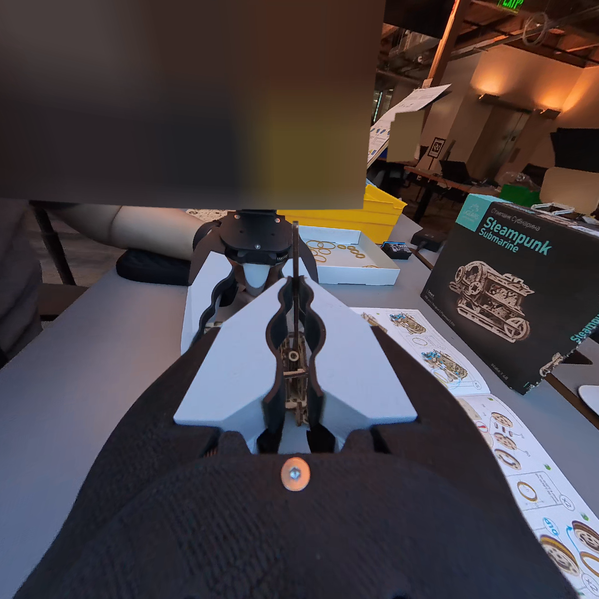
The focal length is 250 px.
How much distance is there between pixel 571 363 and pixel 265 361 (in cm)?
47.5

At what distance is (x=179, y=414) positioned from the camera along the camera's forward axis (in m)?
0.065

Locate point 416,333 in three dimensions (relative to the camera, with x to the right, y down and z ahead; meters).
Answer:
(0.162, 0.047, 0.349)

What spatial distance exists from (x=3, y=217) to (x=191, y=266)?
201 mm

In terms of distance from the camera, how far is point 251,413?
67 mm

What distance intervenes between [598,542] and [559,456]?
6.4 cm

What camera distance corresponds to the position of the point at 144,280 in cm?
35.4

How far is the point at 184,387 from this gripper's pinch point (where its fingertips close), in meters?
0.095

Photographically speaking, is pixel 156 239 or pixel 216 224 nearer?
pixel 216 224

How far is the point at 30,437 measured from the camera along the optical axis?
7.20 inches

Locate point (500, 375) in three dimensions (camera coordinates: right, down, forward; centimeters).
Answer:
(24.2, 9.1, 30.3)

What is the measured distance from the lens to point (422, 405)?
67 millimetres

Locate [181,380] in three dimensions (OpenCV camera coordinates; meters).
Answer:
(-0.035, 0.024, 0.075)

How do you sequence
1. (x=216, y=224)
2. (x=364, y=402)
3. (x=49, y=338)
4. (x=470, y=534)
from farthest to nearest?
(x=216, y=224)
(x=49, y=338)
(x=364, y=402)
(x=470, y=534)

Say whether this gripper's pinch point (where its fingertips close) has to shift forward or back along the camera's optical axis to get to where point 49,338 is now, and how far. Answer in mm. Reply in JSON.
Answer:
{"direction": "forward", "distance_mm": 102}

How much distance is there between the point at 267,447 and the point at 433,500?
7.13 inches

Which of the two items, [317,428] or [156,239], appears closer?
[317,428]

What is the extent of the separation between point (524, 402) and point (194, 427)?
358 millimetres

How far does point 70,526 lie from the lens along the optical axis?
47mm

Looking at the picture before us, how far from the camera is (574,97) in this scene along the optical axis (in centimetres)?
485.5

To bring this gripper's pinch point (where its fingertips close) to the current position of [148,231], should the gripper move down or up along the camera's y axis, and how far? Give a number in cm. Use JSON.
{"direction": "up", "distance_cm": 8.5}

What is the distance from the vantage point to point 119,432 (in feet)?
0.201

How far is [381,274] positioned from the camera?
437 mm

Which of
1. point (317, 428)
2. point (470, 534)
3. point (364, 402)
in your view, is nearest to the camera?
point (470, 534)

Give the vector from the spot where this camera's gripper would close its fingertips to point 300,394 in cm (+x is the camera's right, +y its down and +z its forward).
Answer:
(0.2, 8.6, 3.8)

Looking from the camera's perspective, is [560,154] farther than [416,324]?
Yes

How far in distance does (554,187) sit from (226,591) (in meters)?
2.444
